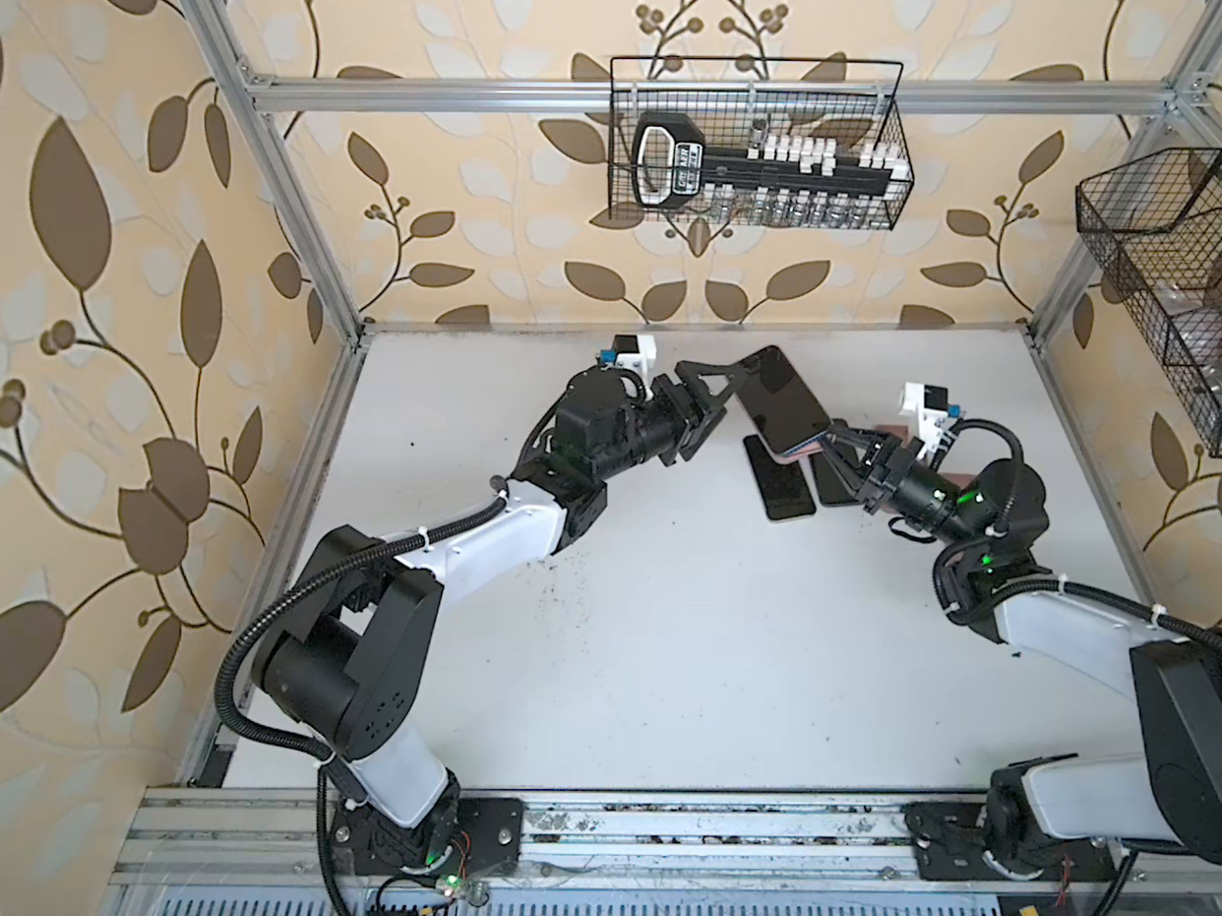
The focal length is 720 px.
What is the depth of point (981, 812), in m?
0.758
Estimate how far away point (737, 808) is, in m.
0.781
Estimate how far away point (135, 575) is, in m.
0.771
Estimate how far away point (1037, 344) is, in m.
1.246
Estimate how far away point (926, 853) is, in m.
0.745
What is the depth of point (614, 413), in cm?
66.9
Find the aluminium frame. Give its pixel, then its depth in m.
(756, 859), 0.744 m
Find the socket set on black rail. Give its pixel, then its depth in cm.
(779, 173), 83.8 cm
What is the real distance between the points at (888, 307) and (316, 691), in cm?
103.7
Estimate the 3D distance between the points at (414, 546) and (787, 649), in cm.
53.5
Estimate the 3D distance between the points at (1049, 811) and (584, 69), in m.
0.935
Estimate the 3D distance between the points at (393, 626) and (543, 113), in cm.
74.1
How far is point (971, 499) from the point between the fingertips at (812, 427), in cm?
18.4
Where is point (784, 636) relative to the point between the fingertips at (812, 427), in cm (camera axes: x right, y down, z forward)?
-0.9, 26.2, 11.6
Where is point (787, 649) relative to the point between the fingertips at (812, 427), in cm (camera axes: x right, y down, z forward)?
-0.7, 27.5, 10.3
